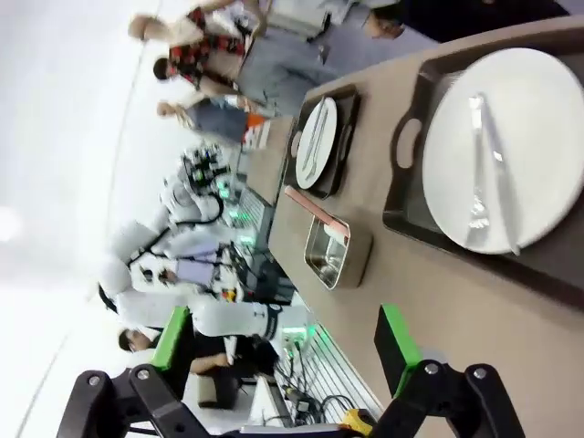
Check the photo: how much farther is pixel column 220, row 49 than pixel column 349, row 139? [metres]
0.59
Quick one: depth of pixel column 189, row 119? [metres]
2.92
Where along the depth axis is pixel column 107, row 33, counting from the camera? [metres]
3.47
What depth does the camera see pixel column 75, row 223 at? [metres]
4.30
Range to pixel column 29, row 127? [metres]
3.54
